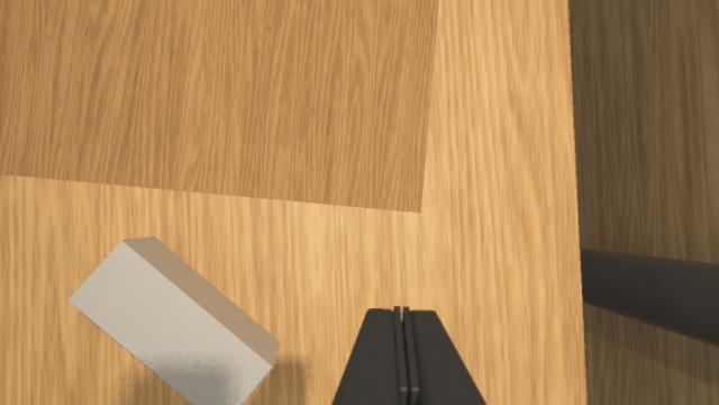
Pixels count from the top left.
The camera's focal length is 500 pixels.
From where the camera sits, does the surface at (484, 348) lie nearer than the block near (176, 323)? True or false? false
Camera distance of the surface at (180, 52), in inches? Estimated at 15.1 in.
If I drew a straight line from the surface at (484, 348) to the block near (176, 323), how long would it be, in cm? Straight line: 23.2 cm.
